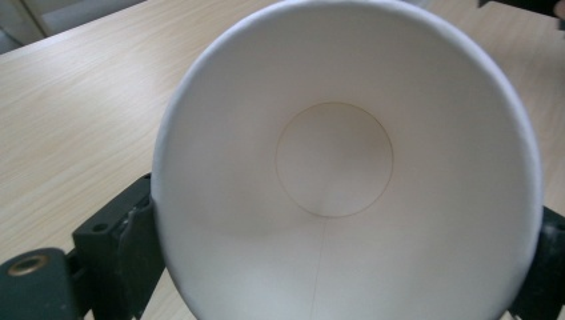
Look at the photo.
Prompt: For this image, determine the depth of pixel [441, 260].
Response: around 6.7 centimeters

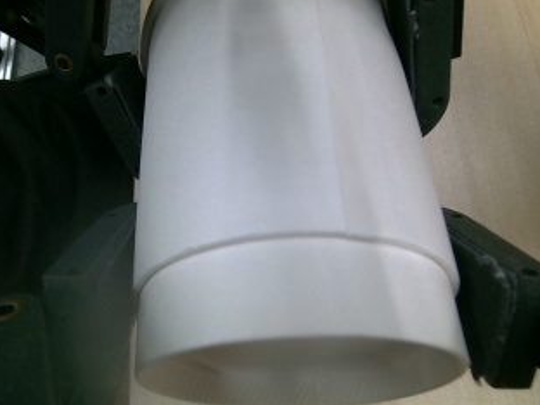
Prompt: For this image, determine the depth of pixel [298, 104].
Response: around 6.3 centimeters

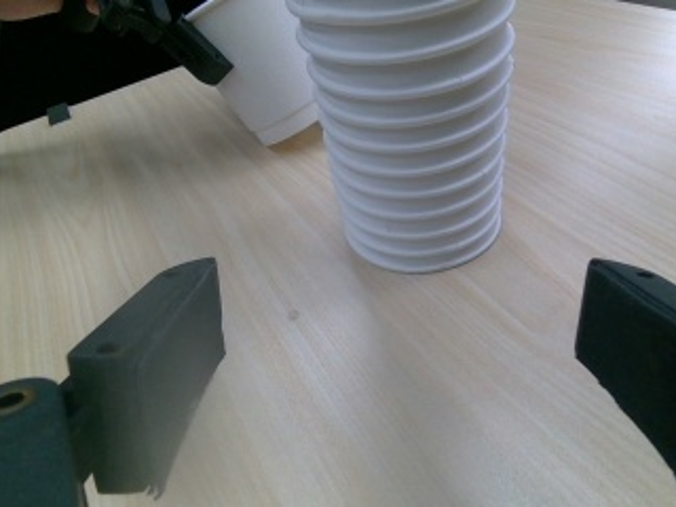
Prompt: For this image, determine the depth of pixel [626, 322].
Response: around 8.1 centimeters

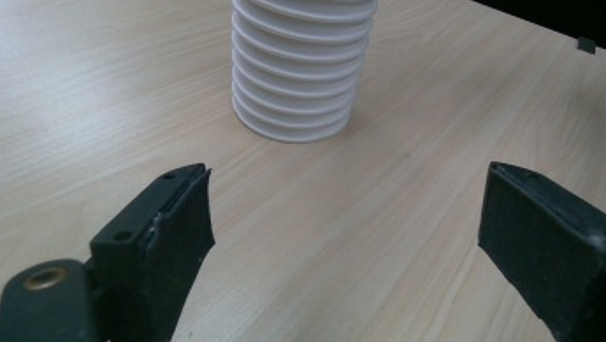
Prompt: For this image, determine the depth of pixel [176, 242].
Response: around 7.9 centimeters

